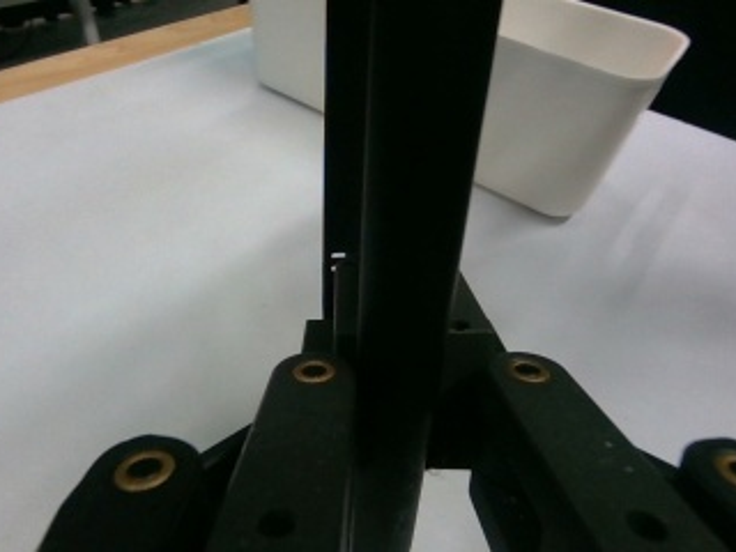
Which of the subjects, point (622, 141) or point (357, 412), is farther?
point (622, 141)

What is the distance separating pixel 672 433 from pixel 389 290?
0.687 feet

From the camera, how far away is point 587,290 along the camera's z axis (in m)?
0.275

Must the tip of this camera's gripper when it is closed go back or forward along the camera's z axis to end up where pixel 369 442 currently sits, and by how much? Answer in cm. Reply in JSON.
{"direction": "back", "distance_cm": 3.3}

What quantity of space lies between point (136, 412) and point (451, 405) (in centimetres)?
15.6

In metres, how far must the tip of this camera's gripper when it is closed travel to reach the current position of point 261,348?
0.124

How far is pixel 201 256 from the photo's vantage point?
25.5 cm

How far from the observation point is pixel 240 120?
0.355m

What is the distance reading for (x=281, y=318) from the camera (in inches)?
9.21

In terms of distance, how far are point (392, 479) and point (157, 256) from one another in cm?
20.8

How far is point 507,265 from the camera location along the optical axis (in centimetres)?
28.0

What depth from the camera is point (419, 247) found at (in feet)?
0.206

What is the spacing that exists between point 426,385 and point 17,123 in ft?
1.207

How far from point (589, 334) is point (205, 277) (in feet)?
0.635

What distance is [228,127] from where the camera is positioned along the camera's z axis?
34.6cm

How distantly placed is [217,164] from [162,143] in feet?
0.145

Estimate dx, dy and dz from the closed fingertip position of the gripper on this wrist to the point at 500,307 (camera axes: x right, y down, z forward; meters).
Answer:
(0.062, 0.014, 0.145)

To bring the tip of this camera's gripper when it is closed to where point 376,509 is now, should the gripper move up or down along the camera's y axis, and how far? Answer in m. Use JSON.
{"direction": "down", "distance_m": 0.038}

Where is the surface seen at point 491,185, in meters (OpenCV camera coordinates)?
(0.077, -0.057, 0.317)

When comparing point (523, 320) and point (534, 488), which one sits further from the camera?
point (523, 320)

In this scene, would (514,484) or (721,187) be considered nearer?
(514,484)

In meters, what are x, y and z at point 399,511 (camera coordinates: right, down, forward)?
(0.005, 0.040, 0.085)

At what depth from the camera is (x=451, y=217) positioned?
0.061 meters

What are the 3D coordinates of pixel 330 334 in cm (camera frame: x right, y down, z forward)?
(-0.8, 1.2, 9.9)

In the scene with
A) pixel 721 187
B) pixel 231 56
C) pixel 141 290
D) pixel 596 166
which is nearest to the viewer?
pixel 141 290

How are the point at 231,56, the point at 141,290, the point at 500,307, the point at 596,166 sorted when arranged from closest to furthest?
1. the point at 141,290
2. the point at 500,307
3. the point at 596,166
4. the point at 231,56

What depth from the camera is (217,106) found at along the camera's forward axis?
1.197ft
